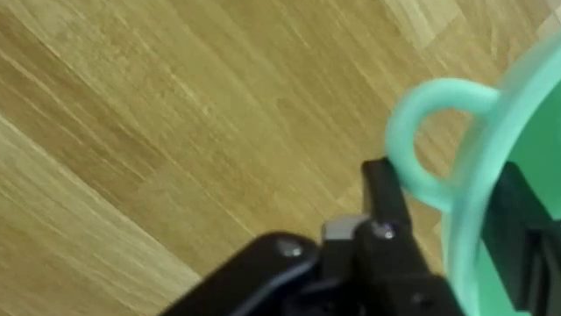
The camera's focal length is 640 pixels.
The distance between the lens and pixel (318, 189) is 288 millimeters.
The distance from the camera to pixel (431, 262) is 328 millimeters.
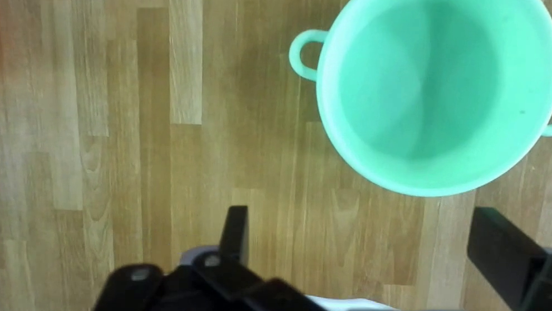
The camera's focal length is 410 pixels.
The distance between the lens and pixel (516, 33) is 283 millimeters.
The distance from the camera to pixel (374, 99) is 327 millimeters.
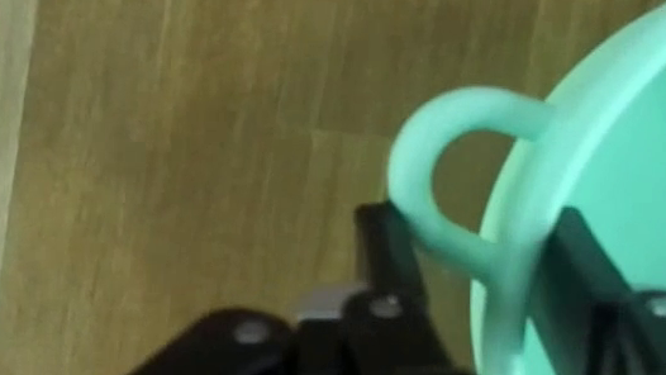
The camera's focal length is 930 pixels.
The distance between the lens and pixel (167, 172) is 207 millimeters.
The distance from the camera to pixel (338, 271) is 215 millimeters.
